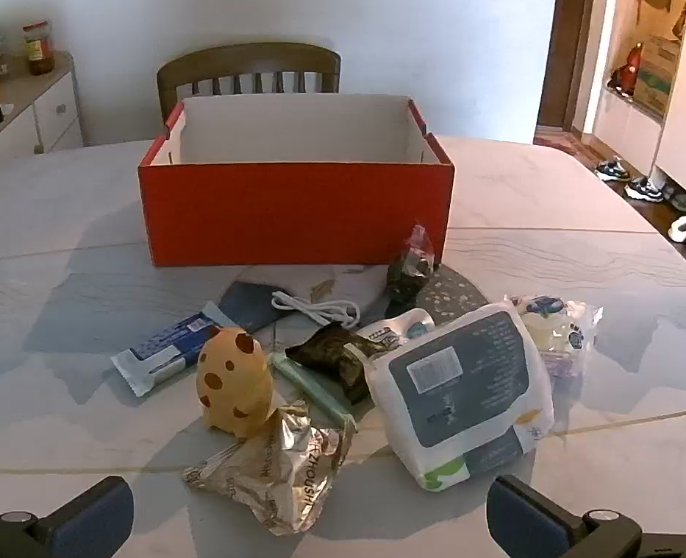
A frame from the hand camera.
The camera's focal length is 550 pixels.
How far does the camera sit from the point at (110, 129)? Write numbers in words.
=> one hundred thirty-six centimetres
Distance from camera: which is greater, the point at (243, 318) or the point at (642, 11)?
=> the point at (642, 11)
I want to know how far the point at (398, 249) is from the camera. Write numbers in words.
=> fifty-two centimetres
